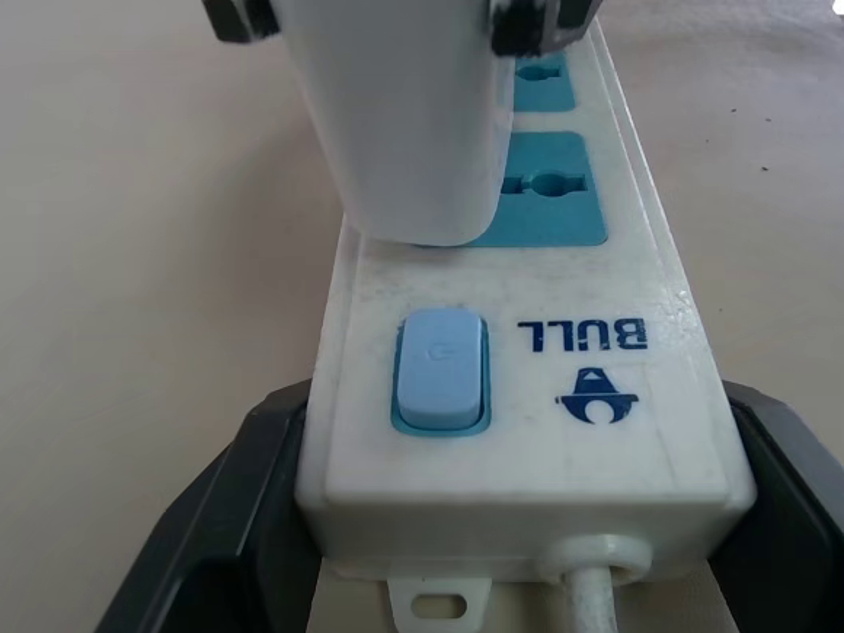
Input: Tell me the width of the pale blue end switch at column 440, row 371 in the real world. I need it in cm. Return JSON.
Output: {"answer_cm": 1.1}
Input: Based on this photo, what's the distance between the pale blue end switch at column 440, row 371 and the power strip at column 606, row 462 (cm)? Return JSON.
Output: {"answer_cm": 2.4}
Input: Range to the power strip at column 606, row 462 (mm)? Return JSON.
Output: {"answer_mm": 71}
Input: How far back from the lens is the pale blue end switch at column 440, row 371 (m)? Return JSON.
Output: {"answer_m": 0.075}
